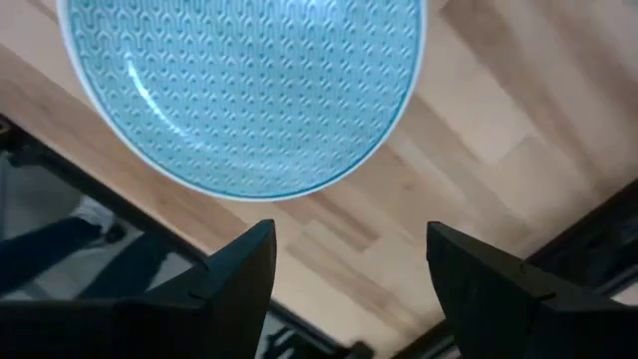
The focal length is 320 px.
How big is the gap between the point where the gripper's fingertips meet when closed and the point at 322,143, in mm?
136

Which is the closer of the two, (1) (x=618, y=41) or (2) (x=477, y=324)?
(2) (x=477, y=324)

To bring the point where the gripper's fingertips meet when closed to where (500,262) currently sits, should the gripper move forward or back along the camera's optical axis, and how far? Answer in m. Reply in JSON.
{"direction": "back", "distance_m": 0.035}

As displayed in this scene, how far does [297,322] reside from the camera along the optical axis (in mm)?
326

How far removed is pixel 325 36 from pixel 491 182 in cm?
17.7

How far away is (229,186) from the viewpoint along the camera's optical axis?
242 mm

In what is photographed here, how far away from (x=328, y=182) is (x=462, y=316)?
0.16m

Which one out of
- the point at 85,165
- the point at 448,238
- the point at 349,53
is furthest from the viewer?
the point at 85,165

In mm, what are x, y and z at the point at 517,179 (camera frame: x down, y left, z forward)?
(-2, -160, 264)

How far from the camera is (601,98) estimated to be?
23.8cm

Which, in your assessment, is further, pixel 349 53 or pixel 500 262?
pixel 349 53

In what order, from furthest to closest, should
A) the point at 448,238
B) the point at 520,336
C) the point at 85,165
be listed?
the point at 85,165
the point at 448,238
the point at 520,336

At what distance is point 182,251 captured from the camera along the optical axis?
29.5 centimetres

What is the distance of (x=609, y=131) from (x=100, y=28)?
0.37m

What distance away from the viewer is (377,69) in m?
0.21

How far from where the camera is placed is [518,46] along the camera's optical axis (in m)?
0.23

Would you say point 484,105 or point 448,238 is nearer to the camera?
point 448,238

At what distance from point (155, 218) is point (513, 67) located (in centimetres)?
31.1

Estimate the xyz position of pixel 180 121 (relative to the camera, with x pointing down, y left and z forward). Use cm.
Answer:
(-4.3, 10.2, 22.8)

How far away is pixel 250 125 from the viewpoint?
23.1 cm

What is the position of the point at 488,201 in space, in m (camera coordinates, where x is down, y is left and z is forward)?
(0.018, -0.140, 0.273)

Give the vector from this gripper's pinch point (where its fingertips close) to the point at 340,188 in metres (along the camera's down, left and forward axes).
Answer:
(-0.012, -0.003, 0.160)

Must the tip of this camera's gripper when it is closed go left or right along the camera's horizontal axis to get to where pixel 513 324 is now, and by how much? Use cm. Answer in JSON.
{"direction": "right", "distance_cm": 2.7}

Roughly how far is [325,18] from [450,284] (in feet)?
0.58

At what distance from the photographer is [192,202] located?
0.902 ft

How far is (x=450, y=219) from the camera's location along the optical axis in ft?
0.92

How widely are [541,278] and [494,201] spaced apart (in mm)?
228
